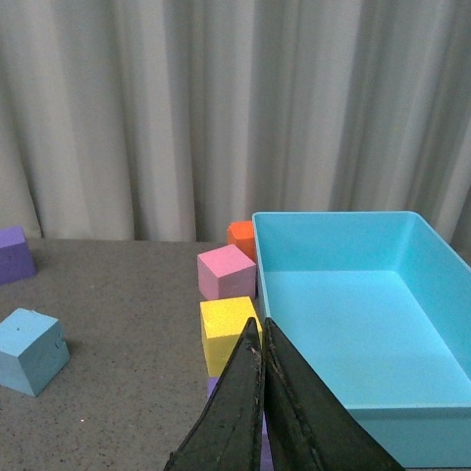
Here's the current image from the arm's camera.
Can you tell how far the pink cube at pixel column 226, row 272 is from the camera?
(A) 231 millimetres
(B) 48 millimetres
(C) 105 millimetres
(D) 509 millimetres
D

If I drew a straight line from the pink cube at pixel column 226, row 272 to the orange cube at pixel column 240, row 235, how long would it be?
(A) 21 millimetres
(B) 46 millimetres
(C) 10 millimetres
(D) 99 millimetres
D

